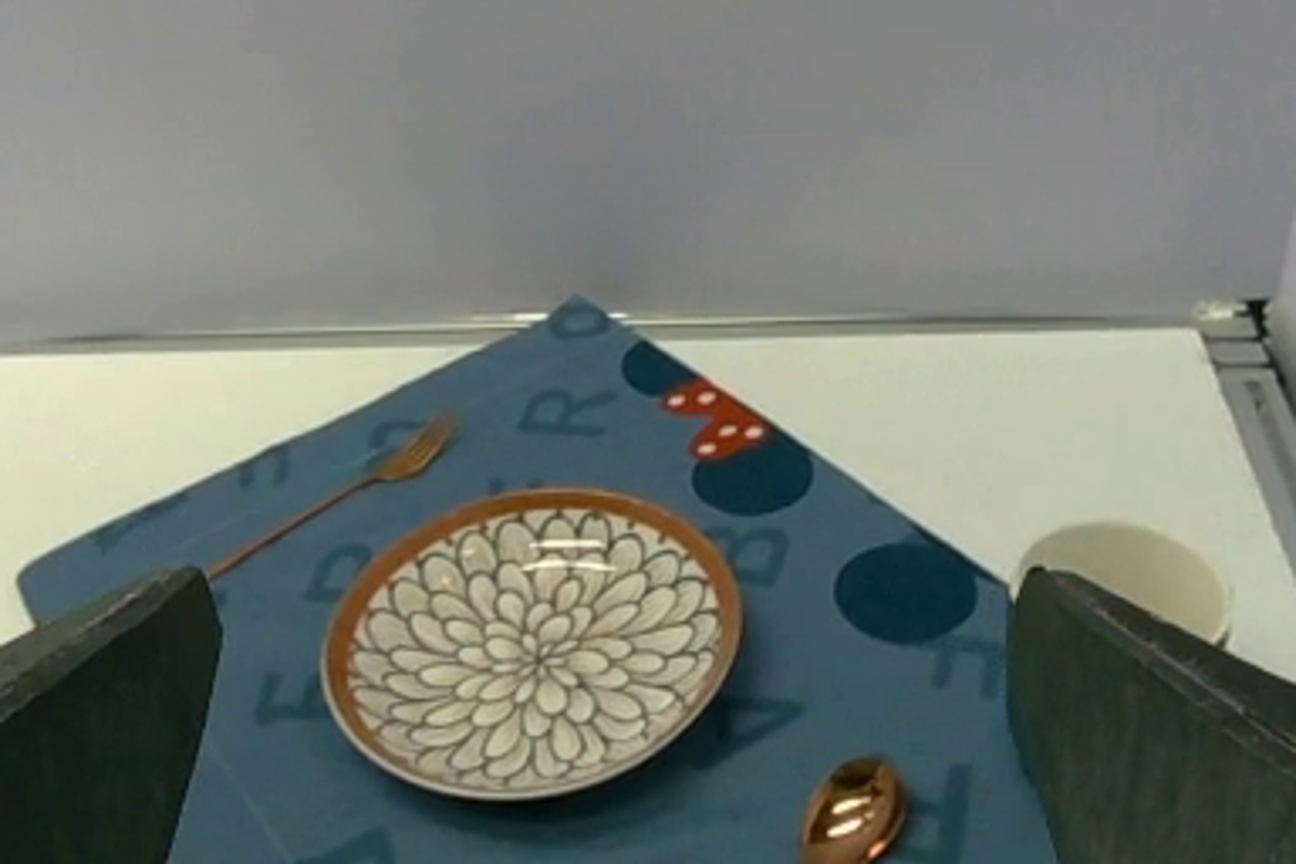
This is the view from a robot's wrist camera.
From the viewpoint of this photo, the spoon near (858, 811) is 22.2 inches away.
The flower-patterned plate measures 8.0 inches across.
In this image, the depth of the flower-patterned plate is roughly 26.9 inches.
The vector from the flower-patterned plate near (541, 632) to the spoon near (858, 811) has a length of 7.6 inches.
